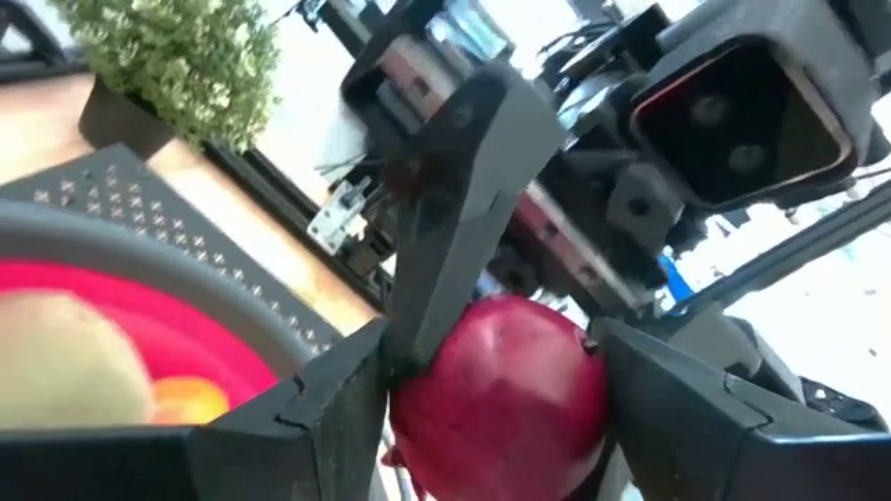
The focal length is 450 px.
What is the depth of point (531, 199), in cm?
14.7
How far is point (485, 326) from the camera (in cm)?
9.2
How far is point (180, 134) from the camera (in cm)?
40.7
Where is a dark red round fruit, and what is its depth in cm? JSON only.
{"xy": [501, 397], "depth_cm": 8.6}
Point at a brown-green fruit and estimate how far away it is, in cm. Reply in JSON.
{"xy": [63, 368], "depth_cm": 10.9}
